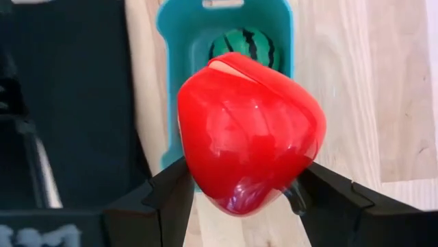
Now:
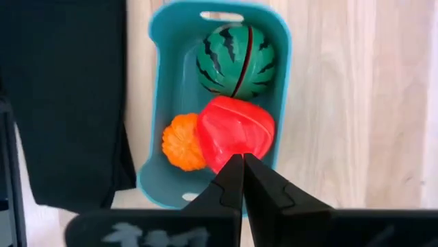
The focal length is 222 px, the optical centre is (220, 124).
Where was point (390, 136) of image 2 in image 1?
[397, 108]
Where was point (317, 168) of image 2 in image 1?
[327, 148]
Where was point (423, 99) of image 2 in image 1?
[426, 67]
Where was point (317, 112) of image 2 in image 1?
[320, 93]
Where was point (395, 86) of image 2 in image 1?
[395, 58]
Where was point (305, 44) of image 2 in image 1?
[299, 29]
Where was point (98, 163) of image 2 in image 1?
[116, 165]
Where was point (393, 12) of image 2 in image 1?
out of view
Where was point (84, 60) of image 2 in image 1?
[95, 71]
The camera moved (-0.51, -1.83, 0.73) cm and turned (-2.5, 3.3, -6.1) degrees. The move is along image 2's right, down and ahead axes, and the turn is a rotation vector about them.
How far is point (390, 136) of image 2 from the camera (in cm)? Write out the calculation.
Match in image 1: (397, 108)
Lens distortion: small
With the camera's turn undone = (397, 108) rotated by (2.5, -3.3, 6.1) degrees = (379, 117)
Parallax in y = 117 - 136 = -19 px
Pixels from centre = 117 - 124 = -7 px
Depth = (focal length * move down - pixels from centre * move ahead) / parallax = (222 * (-1.83) - (-7) * 0.73) / (-19) = (-406.26 - (-5.11)) / (-19) = -401.15 / (-19) = 21.1 cm
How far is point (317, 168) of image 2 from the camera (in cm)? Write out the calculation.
Match in image 1: (327, 148)
Lens distortion: small
With the camera's turn undone = (327, 148) rotated by (2.5, -3.3, 6.1) degrees = (309, 148)
Parallax in y = 148 - 168 = -20 px
Pixels from centre = 148 - 124 = 24 px
Depth = (focal length * move down - pixels from centre * move ahead) / parallax = (222 * (-1.83) - 24 * 0.73) / (-20) = (-406.26 - 17.52) / (-20) = -423.78 / (-20) = 21.2 cm
